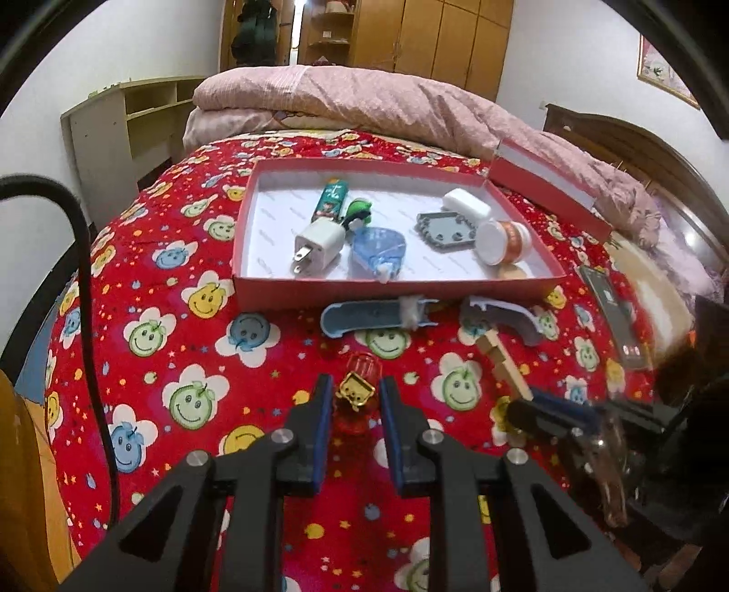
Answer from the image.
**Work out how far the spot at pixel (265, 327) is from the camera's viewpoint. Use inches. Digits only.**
6.7

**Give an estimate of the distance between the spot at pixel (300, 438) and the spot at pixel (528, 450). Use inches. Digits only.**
6.0

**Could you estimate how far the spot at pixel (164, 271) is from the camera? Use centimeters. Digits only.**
18.0

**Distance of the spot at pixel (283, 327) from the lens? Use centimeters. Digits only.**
17.1

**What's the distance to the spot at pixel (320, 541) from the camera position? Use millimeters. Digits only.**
101

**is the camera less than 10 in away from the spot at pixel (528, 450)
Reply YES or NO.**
YES

